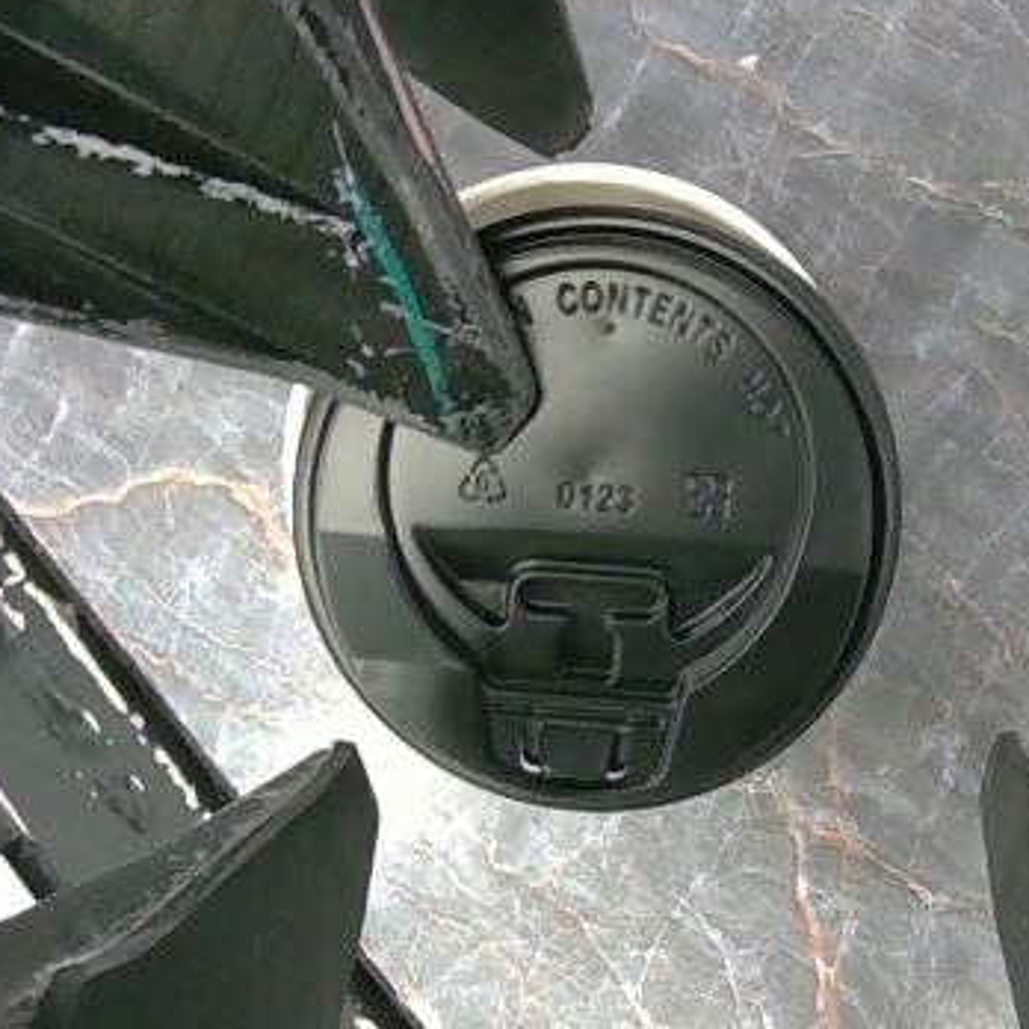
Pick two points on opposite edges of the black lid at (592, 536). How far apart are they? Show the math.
Real span ≈ 8.7 cm
Endpoints: (401, 731), (821, 303)
Span in the image = √((821 - 401)² + (731 - 303)²) = 600 px
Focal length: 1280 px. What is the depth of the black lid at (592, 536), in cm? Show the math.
Distance from the camera = focal length · real span / span in the image = 1280 · 8.7 / 600 = 18.6 cm
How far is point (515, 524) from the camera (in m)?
0.179
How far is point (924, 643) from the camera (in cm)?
29.1
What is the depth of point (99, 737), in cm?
31.5
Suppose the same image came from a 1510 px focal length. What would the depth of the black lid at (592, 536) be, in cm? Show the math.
Distance from the camera = focal length · real span / span in the image = 1510 · 8.7 / 600 = 21.9 cm
